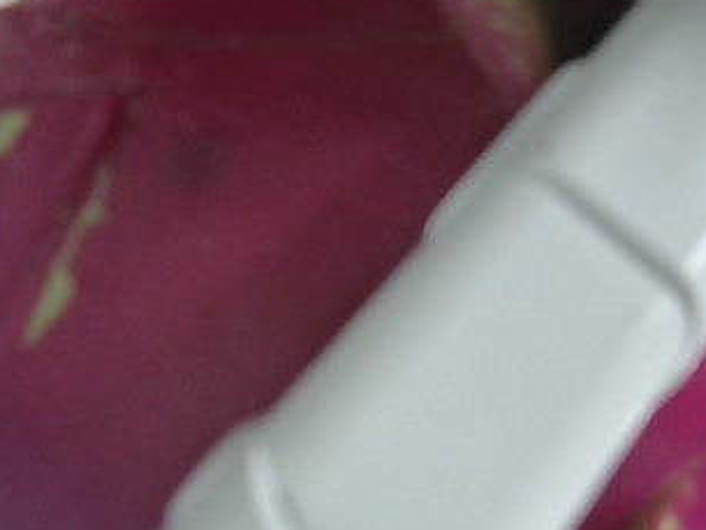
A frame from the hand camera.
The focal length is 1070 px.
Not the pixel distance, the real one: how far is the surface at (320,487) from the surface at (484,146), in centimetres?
My estimate is 3.2 centimetres.
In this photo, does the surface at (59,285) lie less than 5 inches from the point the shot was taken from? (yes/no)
Yes
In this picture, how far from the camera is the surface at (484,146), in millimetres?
Approximately 84 millimetres.
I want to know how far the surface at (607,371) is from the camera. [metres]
0.066 metres from the camera.
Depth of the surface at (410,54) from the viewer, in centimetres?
That's 8.8 centimetres.
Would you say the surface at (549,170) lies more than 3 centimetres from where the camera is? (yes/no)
Yes
